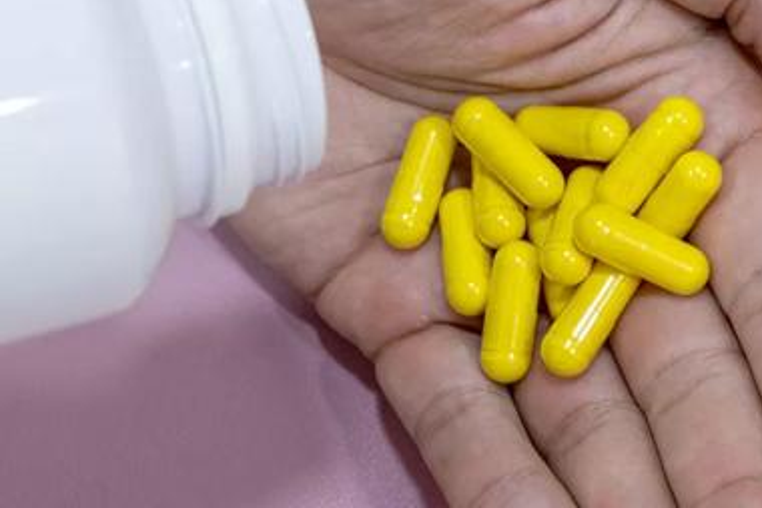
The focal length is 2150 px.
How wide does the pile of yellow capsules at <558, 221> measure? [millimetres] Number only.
54
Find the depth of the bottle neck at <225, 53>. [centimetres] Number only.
27.2
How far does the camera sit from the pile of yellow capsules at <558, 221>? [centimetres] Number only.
35.3
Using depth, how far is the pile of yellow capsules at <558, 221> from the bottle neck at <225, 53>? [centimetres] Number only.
9.6
